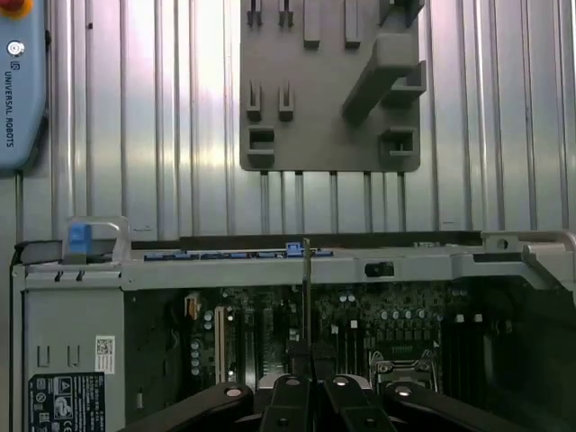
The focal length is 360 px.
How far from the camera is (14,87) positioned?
370 mm

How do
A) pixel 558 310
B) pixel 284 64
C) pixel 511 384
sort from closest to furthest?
1. pixel 558 310
2. pixel 511 384
3. pixel 284 64

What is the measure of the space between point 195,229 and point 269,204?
0.290 ft

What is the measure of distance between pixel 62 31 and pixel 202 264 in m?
0.364

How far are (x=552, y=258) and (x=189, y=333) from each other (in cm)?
33.4

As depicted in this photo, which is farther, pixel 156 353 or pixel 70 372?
pixel 156 353

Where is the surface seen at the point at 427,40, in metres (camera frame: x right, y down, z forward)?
(0.169, -0.216, 0.422)

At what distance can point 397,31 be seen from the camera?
414 mm

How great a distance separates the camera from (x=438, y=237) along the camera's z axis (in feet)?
1.295

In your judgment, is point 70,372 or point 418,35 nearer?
point 70,372

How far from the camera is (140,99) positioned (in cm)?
40.8

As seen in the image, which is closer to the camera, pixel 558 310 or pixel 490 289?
pixel 558 310

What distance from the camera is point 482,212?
417 millimetres

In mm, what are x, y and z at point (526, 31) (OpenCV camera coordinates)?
(291, -231, 427)

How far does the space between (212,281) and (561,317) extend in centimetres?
27.0

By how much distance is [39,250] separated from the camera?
9.72 inches

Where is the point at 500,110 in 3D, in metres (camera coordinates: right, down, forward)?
(0.256, -0.133, 0.422)

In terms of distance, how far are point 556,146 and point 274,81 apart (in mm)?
346

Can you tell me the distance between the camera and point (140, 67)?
40.9cm

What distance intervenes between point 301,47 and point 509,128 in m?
0.265

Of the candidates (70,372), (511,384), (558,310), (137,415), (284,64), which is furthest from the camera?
(284,64)

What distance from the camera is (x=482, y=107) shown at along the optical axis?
0.421 m

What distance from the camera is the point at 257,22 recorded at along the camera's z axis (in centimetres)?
40.4
